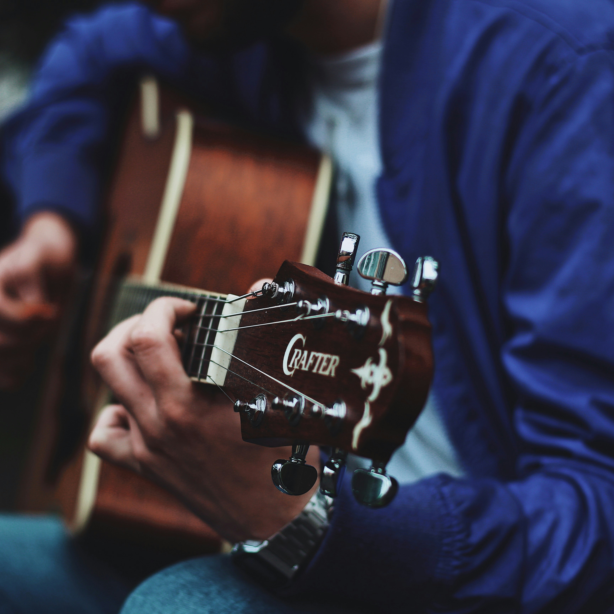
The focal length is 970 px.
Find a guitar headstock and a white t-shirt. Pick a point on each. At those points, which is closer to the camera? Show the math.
Guitar headstock: at (332, 367), depth: about 54.4 cm
White t-shirt: at (361, 214), depth: about 89.9 cm
Compare the depths: 54.4 < 89.9
Closer to the camera: guitar headstock
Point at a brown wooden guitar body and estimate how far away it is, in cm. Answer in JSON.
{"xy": [187, 243], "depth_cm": 86.9}
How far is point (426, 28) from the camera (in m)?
0.83
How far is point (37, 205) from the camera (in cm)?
123.4
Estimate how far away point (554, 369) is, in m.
0.69
